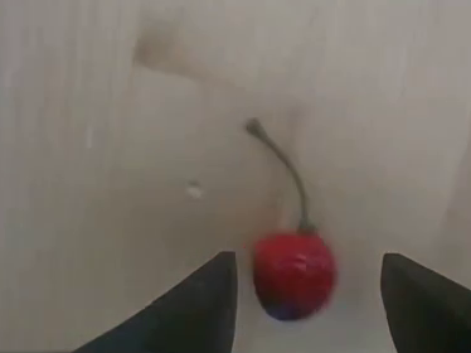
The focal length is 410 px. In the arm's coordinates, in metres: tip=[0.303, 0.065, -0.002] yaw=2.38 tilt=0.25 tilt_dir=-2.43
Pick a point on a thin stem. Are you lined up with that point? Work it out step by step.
Thin stem: pixel (301, 197)
Going straight down, the gripper lands at: (304, 280)
Offset right in the image ~ 0.000 m
Offset up in the image ~ 0.022 m
Image right, in the arm's axes = (cos(yaw), sin(yaw)) = (cos(2.38), sin(2.38)) = (-0.724, 0.690)
Image up, in the arm's axes = (-sin(yaw), cos(yaw)) = (-0.690, -0.724)
Move = offset right * image right + offset up * image up = 0.000 * (-0.724, 0.690) + 0.022 * (-0.690, -0.724) = (-0.015, -0.016) m
New position = tip + move = (0.303, 0.065) + (-0.015, -0.016) = (0.288, 0.049) m
Length of the move = sqrt((-0.015)**2 + (-0.016)**2) = 0.022 m
Lined up (within 0.02 m)? 0.022 >= 0.02, so no
